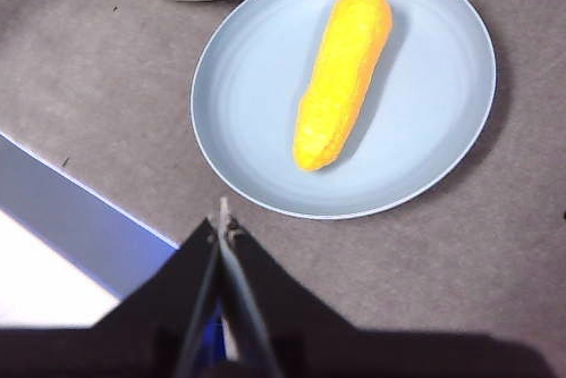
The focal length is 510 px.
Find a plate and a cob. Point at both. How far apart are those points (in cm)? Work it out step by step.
Plate: pixel (241, 103), depth: about 37.7 cm
Cob: pixel (343, 81), depth: about 32.3 cm
Gap in the image plane: about 6.3 cm
Depth gap = 37.7 - 32.3 = 5.4 cm
Distance = sqrt(gap in the image plane^2 + depth gap^2) = sqrt(6.3^2 + 5.4^2) = 8.3 cm
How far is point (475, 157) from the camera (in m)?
0.31
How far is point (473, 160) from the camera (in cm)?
30.9
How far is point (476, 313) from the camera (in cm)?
27.2
